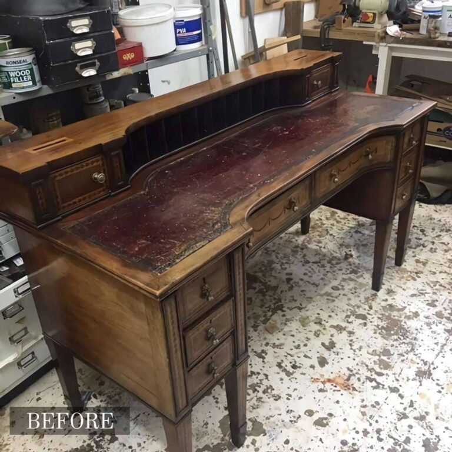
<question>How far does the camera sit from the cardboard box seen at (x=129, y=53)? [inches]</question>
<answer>138.6</answer>
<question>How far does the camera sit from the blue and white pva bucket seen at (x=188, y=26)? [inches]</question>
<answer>148.8</answer>
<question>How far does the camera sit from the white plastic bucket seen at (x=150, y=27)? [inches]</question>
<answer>141.2</answer>
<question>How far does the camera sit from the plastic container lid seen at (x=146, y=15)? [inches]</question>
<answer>141.8</answer>
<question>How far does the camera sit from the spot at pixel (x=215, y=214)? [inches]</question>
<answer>114.5</answer>
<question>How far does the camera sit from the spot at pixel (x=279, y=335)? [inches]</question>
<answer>152.5</answer>
